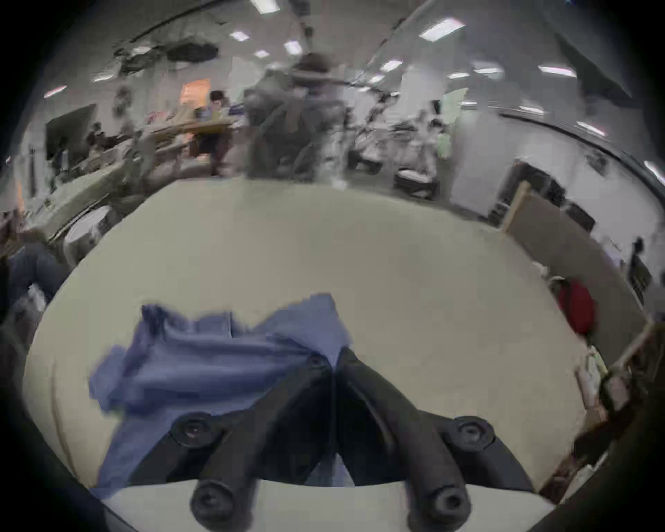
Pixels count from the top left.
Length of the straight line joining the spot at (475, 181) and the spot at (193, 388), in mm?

3638 millimeters

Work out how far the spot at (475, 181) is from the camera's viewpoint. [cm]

242.3 centimeters

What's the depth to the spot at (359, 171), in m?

3.276 meters

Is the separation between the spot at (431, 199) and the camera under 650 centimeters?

Yes

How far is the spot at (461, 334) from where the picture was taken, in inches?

13.1 inches

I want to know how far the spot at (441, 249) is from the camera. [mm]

585 millimeters

